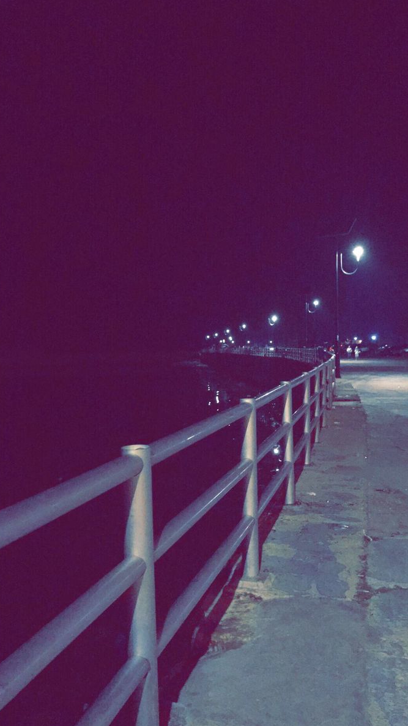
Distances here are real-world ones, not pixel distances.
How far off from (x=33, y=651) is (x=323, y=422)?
35.6ft

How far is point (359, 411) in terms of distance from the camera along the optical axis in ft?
46.8

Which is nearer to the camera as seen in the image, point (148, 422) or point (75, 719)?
point (75, 719)

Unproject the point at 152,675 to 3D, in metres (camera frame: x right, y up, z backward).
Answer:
(-0.20, -1.18, -2.16)

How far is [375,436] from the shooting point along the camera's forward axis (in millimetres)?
10505

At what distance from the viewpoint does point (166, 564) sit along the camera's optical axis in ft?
24.3

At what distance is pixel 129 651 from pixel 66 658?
116 inches

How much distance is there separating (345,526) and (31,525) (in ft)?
14.1

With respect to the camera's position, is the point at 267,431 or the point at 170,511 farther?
the point at 267,431

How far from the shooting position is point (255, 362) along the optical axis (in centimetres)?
5906

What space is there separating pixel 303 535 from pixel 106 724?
3.50 metres

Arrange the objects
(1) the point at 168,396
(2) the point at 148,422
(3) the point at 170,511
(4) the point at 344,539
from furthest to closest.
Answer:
1. (1) the point at 168,396
2. (2) the point at 148,422
3. (3) the point at 170,511
4. (4) the point at 344,539

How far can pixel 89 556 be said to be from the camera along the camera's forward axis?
8.49 meters

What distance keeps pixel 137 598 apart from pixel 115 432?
1229 inches

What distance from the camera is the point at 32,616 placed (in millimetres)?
6178

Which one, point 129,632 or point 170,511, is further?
point 170,511

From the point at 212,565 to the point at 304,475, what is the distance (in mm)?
4738

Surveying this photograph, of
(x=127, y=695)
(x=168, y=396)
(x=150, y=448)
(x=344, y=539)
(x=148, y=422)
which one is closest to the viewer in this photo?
(x=127, y=695)

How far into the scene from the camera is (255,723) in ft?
8.09

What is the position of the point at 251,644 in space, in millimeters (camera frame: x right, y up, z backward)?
(258, -1540, -3138)

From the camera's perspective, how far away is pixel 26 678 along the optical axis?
1.40m

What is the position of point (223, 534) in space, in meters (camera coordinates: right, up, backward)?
(0.30, -2.61, -8.71)

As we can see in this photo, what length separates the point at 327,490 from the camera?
21.8ft
